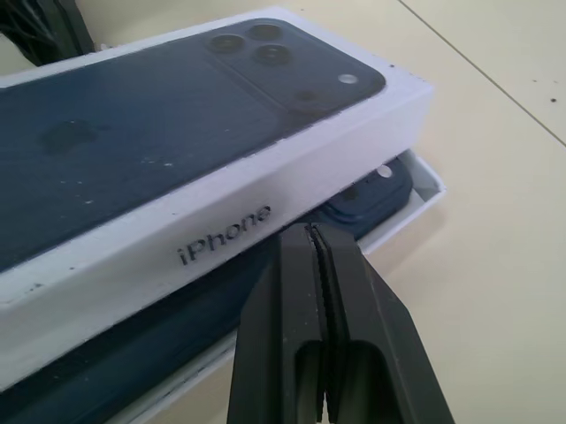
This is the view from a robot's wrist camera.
1. depth check: the white box @ x=431, y=187 beyond the navy phone @ x=376, y=197?
yes
2. Please give distance of the white box @ x=431, y=187 from the navy phone @ x=376, y=197. Use inches. Tell me briefly.
I get 1.6 inches.
3. Please report the distance between the lens and the surface at x=408, y=270. Use inches. Tell me briefly.
The surface at x=408, y=270 sits about 6.0 inches away.
4. Please tell me the depth of the surface at x=80, y=162 as seen from the camera. Use inches. Tell me briefly.
I'd say 3.7 inches.
5. how far the surface at x=127, y=233 from the surface at x=263, y=94
Use inches. Tell me briefly.
The distance is about 2.6 inches.
6. Find the real distance, not the image one, between the surface at x=80, y=162 and the surface at x=79, y=303. Use inches. Tell me briefly.
My estimate is 1.5 inches.
7. What's the depth of the surface at x=355, y=181 in this frame? Use inches. Tell me briefly.
The depth is 5.0 inches.
8. Give an estimate of the distance between the surface at x=16, y=390 and the surface at x=408, y=270. Use inches. Tell me briefly.
Best guess: 5.5 inches.
